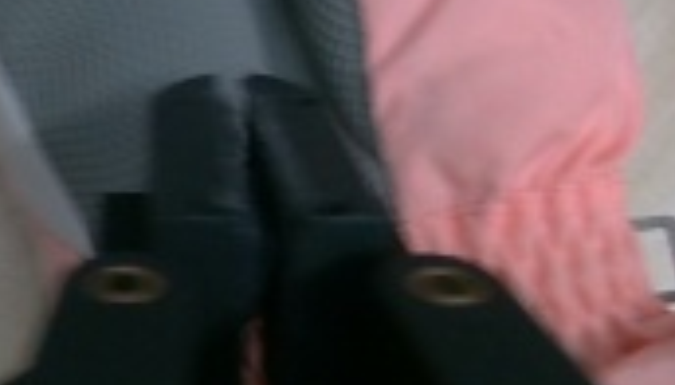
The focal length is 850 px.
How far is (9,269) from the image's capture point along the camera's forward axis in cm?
13.1

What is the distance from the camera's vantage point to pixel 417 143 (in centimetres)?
11.8

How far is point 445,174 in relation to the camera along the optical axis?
11.7 cm

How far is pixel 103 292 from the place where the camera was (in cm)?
7.1

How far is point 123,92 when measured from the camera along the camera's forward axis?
0.125 m

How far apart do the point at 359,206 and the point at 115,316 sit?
2.7 centimetres

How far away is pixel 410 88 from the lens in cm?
12.0

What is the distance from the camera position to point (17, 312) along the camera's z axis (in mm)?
132

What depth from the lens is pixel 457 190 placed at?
117 mm

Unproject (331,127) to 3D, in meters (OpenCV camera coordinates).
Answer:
(-0.001, -0.007, 0.099)

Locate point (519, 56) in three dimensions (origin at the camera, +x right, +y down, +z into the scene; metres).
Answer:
(0.025, -0.019, 0.125)

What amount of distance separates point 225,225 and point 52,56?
0.203 feet

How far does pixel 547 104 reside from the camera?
124 mm

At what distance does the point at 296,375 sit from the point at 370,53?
54 millimetres

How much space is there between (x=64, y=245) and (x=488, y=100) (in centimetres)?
6.3

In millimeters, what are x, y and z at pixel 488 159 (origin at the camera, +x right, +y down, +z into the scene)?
(19, -5, 118)
